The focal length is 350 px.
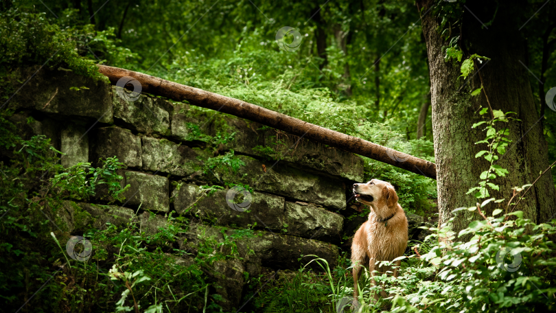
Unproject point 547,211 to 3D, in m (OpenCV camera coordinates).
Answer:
(2.88, 0.59, 3.79)

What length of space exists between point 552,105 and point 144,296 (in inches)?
227

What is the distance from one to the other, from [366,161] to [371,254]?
2.28 meters

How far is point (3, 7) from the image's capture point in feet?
17.7

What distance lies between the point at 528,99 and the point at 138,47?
41.2 feet

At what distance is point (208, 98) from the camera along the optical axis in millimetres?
5863

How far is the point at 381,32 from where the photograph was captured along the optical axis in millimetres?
12164

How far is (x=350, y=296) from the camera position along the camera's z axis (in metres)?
4.76

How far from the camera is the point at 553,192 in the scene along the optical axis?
12.8ft

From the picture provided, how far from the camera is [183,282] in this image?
4184mm

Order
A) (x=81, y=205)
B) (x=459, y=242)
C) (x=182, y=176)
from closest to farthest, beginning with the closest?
(x=459, y=242)
(x=81, y=205)
(x=182, y=176)

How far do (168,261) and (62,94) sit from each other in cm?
277

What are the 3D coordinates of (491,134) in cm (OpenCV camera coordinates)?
(207, -21, 344)

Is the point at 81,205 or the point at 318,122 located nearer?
the point at 81,205

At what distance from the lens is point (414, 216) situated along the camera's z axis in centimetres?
623

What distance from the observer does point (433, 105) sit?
4355 mm

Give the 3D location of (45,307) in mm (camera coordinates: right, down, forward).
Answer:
(-2273, 1480, 3471)

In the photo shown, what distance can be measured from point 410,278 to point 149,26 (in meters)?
13.6

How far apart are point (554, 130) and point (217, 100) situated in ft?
15.7

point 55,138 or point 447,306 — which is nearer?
point 447,306

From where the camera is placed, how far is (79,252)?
13.4 ft

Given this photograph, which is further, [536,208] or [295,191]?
[295,191]

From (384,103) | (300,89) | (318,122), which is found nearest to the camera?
(318,122)
